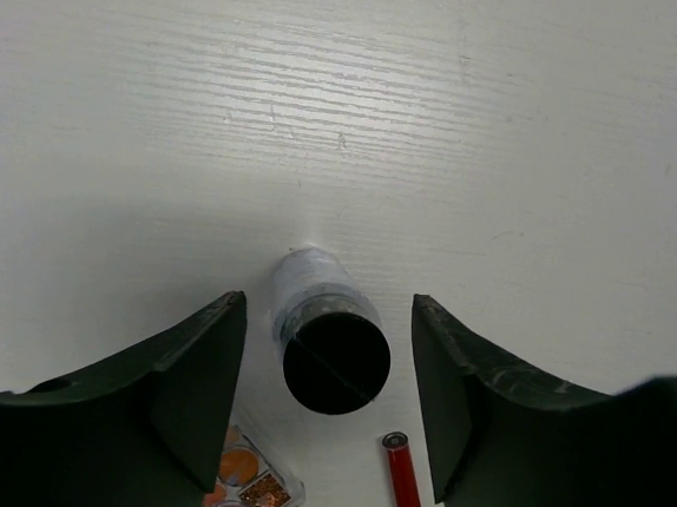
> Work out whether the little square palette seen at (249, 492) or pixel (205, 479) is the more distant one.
the little square palette seen at (249, 492)
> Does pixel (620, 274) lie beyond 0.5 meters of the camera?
nope
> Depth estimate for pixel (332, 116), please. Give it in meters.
0.202 meters
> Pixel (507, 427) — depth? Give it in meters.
0.060 meters
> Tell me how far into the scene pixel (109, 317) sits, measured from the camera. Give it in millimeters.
203 millimeters
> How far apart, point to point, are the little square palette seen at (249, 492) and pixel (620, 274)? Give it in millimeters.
216 millimeters
